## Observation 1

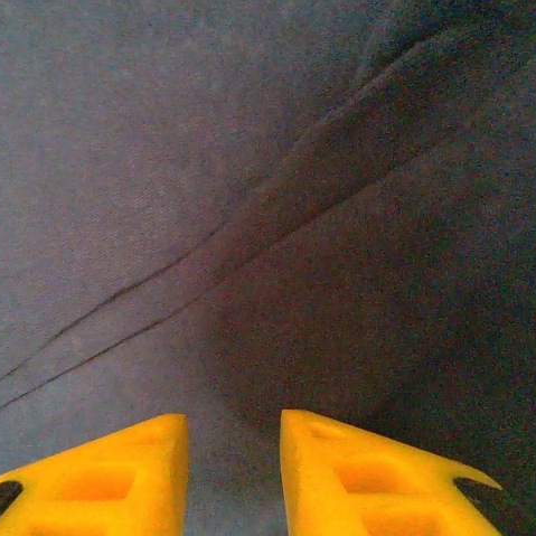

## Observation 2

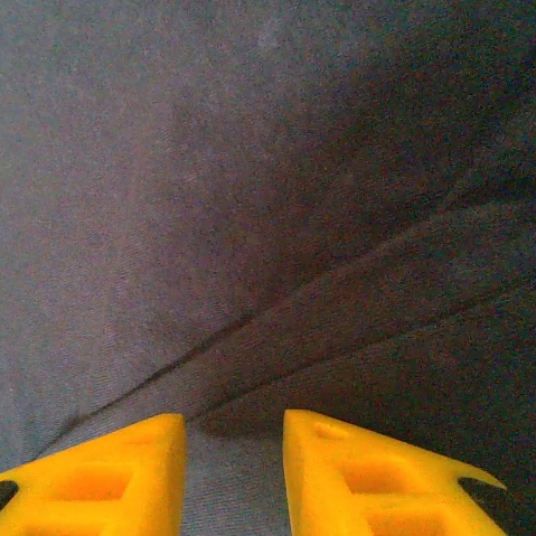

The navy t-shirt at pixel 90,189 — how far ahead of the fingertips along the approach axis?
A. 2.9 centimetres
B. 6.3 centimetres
B
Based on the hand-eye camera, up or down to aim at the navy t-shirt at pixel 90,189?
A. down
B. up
B
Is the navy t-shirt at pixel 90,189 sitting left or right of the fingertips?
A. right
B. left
B
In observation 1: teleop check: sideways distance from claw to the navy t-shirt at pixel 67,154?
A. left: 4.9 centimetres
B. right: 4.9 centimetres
A
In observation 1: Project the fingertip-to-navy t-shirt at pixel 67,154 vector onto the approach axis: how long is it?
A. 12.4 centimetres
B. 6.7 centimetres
B
